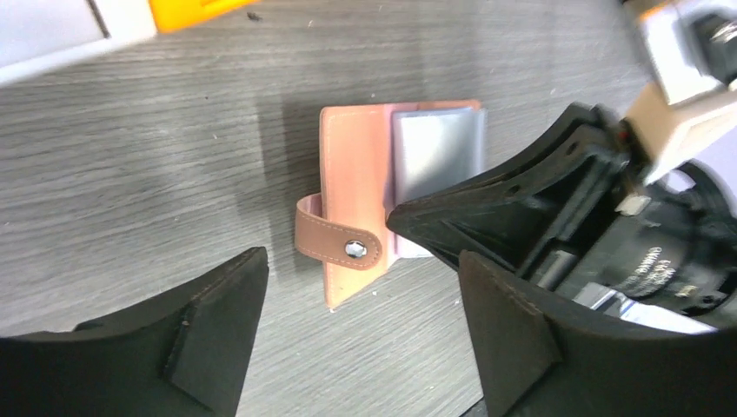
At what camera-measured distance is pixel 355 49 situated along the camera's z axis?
0.701 ft

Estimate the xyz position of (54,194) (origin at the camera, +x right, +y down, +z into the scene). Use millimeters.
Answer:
(-124, -6, 146)

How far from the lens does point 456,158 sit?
24.3 centimetres

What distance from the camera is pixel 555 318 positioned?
77 millimetres

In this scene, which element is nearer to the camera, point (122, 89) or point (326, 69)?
point (122, 89)

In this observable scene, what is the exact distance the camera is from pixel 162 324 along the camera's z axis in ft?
0.242

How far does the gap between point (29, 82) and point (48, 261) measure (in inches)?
2.72

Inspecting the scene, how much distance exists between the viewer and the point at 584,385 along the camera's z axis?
2.48 inches

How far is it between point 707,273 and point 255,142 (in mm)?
220

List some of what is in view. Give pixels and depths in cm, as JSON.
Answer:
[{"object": "card holder", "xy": [356, 165], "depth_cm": 20.8}]

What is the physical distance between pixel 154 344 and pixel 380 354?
0.747ft

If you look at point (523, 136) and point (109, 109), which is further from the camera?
point (523, 136)

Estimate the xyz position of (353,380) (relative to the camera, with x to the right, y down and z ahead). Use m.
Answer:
(-0.011, 0.121, 0.265)

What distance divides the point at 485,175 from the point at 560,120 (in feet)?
0.151

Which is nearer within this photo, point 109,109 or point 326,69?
point 109,109

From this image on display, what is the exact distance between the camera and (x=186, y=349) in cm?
8.2

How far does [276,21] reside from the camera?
184 mm

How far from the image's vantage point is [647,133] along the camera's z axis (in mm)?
157
